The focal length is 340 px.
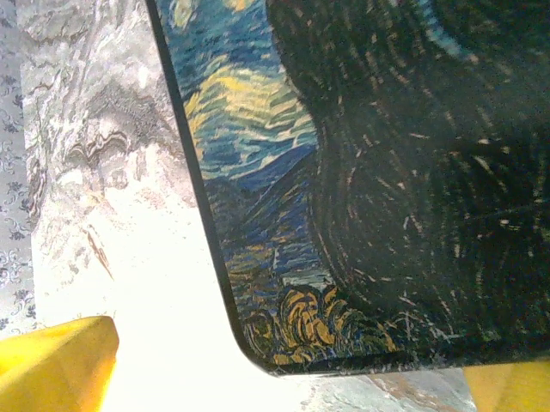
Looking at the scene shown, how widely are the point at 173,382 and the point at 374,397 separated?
13.9cm

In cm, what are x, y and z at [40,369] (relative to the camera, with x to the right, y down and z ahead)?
(-4.7, 3.2, 6.6)

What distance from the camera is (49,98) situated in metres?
0.302

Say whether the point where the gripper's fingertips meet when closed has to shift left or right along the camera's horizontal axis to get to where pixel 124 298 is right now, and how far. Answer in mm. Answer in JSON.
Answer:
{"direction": "left", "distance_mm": 118}

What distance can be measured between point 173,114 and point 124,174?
2.54 inches

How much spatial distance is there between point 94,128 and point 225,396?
220 millimetres

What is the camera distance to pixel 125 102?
0.245 metres

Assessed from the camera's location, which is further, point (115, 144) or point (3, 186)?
point (3, 186)

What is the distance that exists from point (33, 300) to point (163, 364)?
194mm

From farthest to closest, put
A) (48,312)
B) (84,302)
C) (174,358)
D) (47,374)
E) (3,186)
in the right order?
(3,186) → (48,312) → (84,302) → (174,358) → (47,374)

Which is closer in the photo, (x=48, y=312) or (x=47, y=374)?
(x=47, y=374)

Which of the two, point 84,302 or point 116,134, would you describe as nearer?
point 116,134

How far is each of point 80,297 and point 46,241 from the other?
2.78 inches

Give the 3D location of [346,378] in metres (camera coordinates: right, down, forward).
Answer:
(0.033, 0.084, 0.163)

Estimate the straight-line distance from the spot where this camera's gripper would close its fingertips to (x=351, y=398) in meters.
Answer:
0.097

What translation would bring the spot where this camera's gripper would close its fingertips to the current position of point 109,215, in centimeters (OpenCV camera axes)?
(-13.2, -2.8, 16.6)

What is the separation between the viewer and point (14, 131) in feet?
1.137

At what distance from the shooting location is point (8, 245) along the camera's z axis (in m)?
0.340

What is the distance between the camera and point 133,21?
0.238 m

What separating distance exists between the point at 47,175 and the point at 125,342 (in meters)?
0.172

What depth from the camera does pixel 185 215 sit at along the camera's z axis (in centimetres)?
21.6

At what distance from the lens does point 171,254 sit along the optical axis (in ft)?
0.735

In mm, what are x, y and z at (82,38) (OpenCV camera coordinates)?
(-161, -138, 272)

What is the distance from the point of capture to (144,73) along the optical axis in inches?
9.18

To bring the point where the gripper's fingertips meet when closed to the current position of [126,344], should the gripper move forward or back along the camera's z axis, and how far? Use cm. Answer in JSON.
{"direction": "forward", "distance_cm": 15.8}

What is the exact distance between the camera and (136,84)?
0.781 feet

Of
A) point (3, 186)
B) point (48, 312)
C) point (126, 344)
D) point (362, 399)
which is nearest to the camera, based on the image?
point (362, 399)
